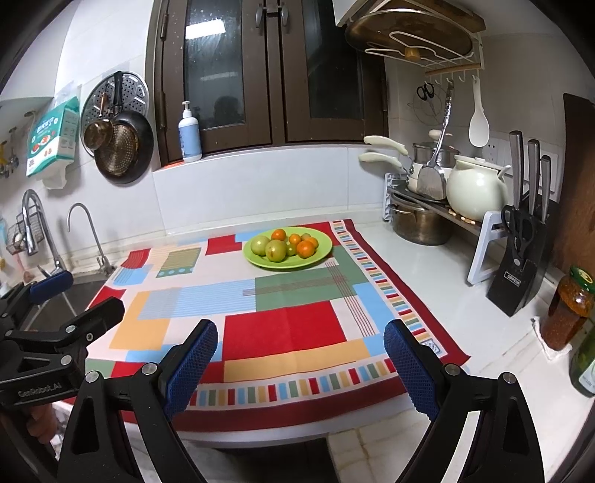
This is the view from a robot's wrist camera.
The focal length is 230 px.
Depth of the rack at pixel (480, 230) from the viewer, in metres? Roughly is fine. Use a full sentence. The depth of the rack at pixel (480, 230) is 0.35 m.
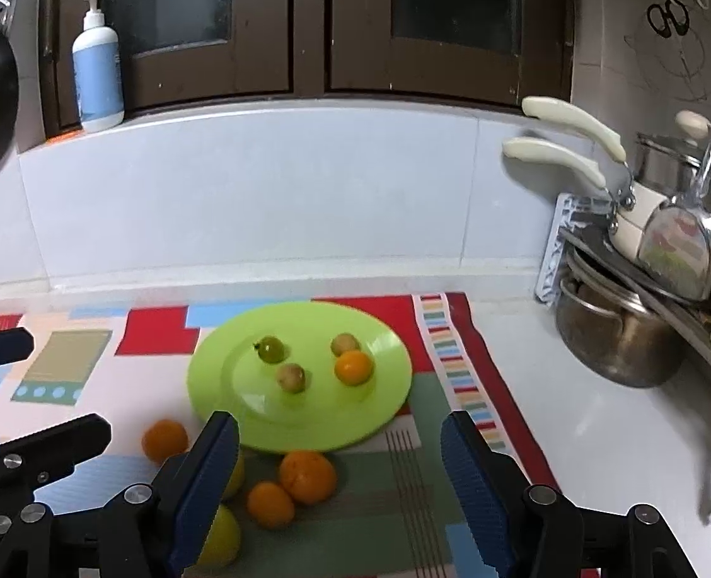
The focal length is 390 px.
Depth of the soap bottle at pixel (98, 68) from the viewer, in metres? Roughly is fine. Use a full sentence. The depth of the soap bottle at pixel (98, 68) is 0.33 m.
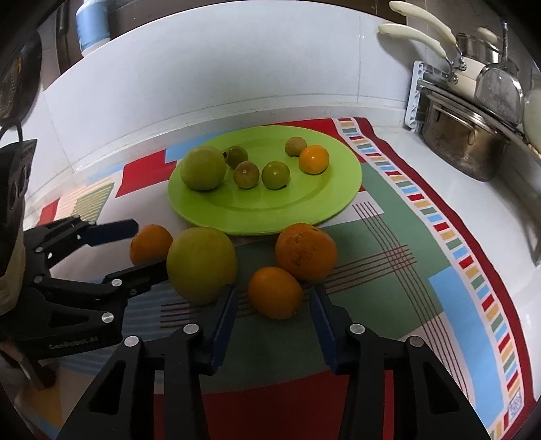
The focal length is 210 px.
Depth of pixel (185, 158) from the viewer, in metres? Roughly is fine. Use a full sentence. The depth of pixel (185, 158) is 0.20 m.
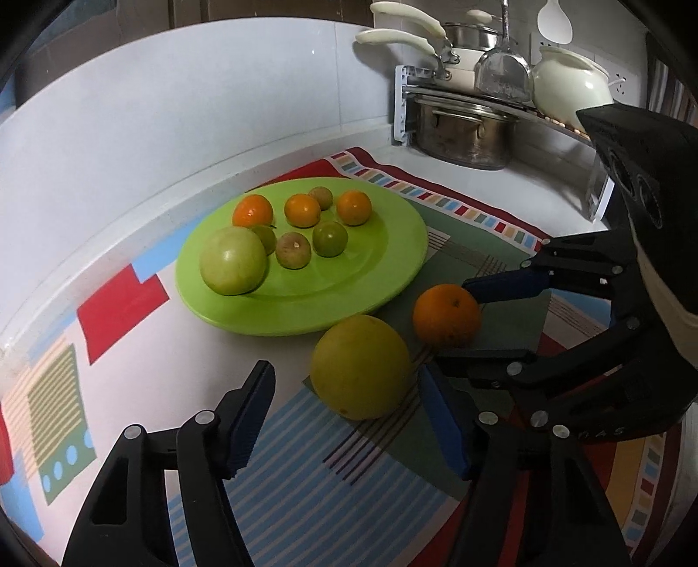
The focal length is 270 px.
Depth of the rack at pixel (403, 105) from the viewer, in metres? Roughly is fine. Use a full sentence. The depth of the rack at pixel (403, 105) is 0.40 m.
